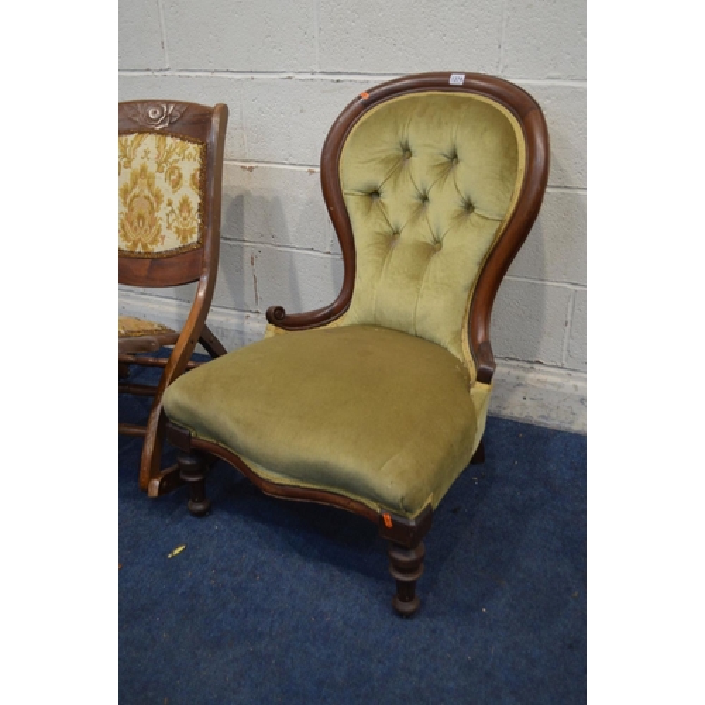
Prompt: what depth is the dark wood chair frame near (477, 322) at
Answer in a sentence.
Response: The z-distance from the camera to the dark wood chair frame near (477, 322) is 1.65 m.

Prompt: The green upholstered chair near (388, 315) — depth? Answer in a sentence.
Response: The green upholstered chair near (388, 315) has a depth from the camera of 1.73 m.

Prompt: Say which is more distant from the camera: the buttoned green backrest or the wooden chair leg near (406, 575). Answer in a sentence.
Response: Of the two, the buttoned green backrest and the wooden chair leg near (406, 575), the farther is the buttoned green backrest.

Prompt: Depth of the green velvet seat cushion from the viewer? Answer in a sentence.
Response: The camera is separated from the green velvet seat cushion by 1.44 m.

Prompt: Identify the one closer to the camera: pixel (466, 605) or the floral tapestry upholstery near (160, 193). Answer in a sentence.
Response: Out of pixel (466, 605) and the floral tapestry upholstery near (160, 193), closest to the camera is pixel (466, 605).

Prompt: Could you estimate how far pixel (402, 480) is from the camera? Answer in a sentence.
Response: Relative to the camera, pixel (402, 480) sits at a depth of 1.36 m.

